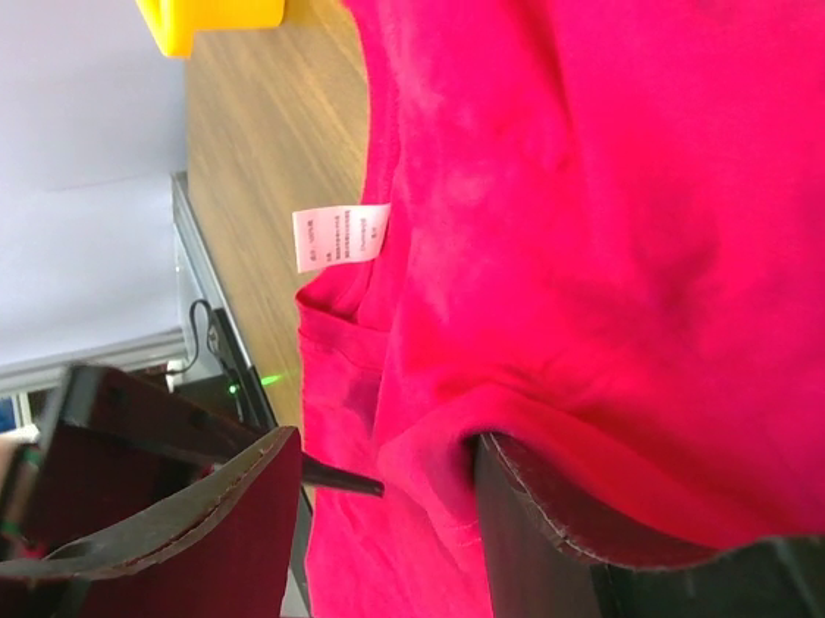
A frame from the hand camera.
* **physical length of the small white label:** 3.6 cm
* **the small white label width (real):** 2.3 cm
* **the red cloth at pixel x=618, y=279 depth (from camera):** 13.7 cm
